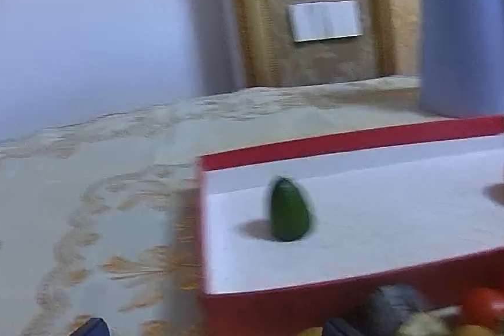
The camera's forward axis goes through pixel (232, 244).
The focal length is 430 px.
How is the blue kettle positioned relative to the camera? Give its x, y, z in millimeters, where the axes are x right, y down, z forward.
307, -194, 407
